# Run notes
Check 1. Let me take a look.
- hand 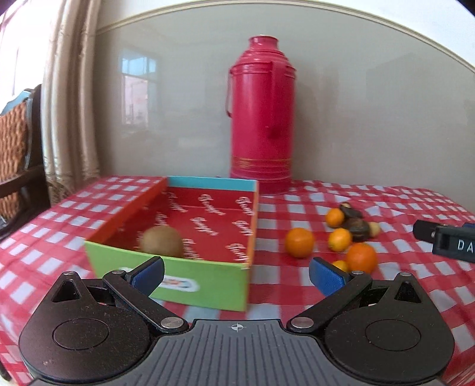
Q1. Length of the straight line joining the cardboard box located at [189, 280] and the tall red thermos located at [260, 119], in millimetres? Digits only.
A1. 340

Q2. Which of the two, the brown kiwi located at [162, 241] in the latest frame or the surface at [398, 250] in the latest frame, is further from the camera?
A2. surface at [398, 250] in the latest frame

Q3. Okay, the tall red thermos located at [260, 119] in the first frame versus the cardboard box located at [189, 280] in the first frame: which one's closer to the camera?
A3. cardboard box

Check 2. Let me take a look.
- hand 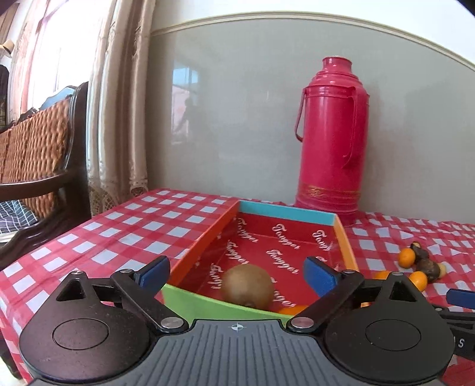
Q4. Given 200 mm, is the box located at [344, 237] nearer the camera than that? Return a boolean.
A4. False

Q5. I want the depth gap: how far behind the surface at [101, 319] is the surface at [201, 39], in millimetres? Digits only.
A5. 461

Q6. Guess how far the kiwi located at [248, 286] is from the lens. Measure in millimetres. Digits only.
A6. 190

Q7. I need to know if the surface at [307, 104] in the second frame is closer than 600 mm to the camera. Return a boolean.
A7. True

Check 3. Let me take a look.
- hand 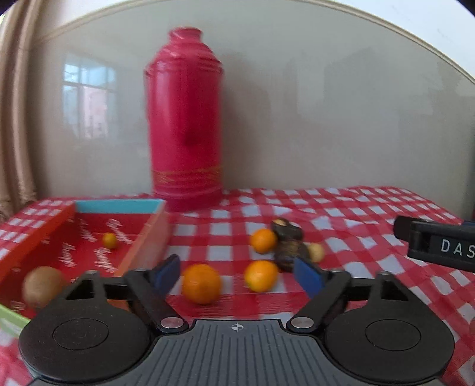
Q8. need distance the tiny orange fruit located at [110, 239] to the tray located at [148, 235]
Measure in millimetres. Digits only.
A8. 101

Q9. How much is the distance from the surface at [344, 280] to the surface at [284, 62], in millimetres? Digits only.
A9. 519

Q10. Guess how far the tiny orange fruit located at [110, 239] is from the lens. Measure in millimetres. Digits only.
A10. 268

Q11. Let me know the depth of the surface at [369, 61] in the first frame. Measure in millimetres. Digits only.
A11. 446

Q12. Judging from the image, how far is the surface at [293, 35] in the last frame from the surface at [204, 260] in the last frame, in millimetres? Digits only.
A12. 537

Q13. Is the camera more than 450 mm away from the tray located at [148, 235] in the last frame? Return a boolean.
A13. False

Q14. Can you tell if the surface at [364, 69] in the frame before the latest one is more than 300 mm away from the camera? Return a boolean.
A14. True

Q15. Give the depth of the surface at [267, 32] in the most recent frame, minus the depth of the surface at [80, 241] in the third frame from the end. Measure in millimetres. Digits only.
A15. 143

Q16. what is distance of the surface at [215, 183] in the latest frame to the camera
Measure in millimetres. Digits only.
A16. 414

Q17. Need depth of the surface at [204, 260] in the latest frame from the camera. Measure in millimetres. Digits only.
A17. 262

